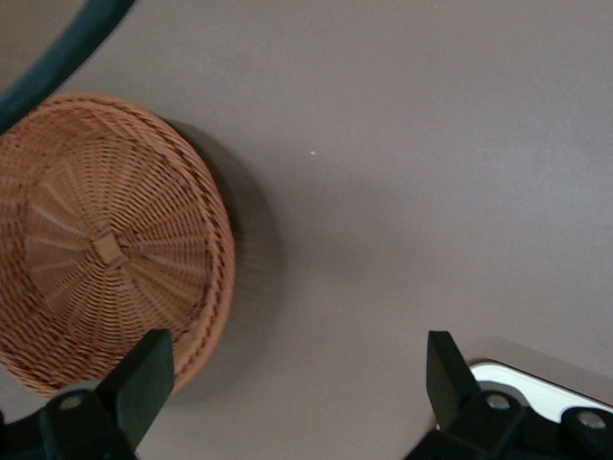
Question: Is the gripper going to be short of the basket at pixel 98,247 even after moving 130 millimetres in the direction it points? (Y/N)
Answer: Y

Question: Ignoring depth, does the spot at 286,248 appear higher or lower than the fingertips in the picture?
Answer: higher

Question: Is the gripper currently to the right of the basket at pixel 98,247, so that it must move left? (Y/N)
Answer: Y

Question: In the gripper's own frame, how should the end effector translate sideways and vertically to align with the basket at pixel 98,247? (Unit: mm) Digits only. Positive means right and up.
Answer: [-225, -43]

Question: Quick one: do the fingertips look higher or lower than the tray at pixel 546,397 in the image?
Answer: higher

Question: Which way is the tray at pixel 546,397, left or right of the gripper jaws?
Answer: right

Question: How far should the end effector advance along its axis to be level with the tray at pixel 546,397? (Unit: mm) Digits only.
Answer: 184

